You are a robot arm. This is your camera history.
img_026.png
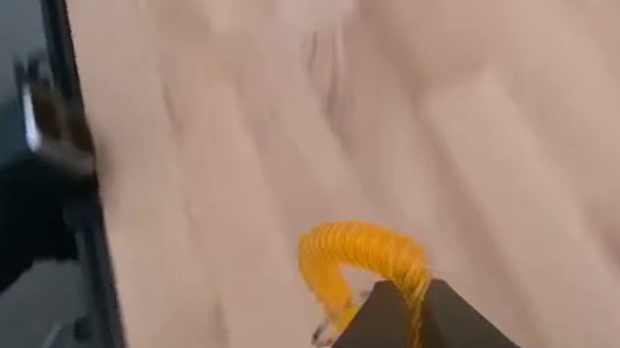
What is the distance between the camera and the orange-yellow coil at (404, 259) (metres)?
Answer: 0.105
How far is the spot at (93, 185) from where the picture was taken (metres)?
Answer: 0.328
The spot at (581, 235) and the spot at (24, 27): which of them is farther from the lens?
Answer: spot at (24, 27)
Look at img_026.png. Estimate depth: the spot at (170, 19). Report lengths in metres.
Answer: 0.373
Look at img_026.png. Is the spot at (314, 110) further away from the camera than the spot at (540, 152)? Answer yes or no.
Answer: Yes.
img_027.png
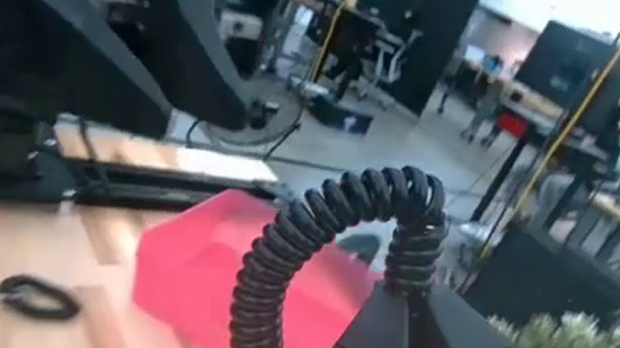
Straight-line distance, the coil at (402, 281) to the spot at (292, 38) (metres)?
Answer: 5.204
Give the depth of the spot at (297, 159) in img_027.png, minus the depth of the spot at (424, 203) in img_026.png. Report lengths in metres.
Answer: 3.208
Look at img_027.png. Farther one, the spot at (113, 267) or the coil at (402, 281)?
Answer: spot at (113, 267)
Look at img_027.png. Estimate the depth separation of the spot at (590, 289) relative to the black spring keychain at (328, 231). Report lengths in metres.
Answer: 2.011
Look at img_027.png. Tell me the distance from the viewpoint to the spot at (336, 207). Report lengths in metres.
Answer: 0.103
